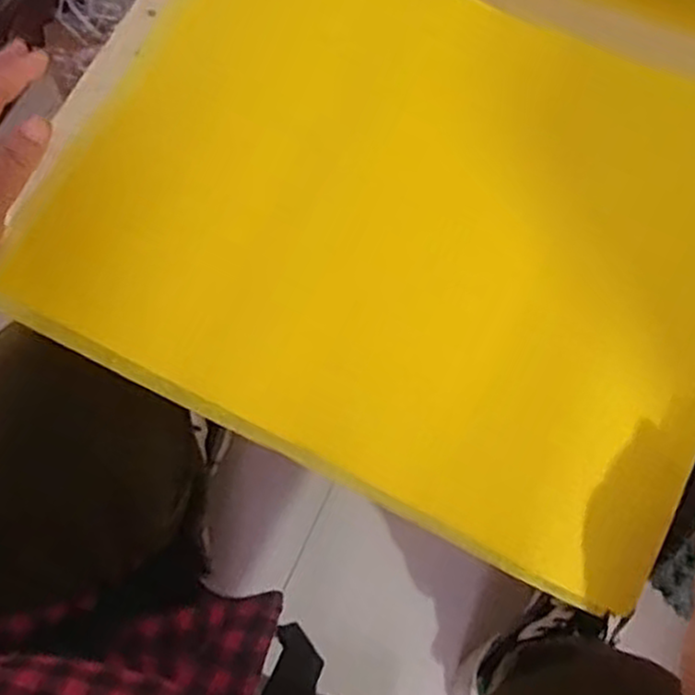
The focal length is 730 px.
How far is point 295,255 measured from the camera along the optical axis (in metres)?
0.388

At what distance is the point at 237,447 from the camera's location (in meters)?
0.865

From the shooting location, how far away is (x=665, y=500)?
0.348 meters

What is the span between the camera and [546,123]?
0.399m

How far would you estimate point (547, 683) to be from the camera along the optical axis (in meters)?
0.449

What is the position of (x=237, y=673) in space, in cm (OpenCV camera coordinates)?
(-5.0, 15.3, 38.3)

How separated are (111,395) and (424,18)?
0.316m

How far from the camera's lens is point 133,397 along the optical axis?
19.97 inches

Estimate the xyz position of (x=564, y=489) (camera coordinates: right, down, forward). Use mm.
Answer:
(106, 66, 351)

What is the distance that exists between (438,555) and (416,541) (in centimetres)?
2.9

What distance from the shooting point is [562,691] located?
0.439m

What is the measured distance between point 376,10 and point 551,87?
116mm

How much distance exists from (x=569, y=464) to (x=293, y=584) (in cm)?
56.3

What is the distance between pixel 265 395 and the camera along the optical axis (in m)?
0.379

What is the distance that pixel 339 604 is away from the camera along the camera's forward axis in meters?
0.853

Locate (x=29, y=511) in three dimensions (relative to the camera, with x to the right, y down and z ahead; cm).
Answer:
(-18.9, 9.4, 47.9)

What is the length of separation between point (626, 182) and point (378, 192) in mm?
138
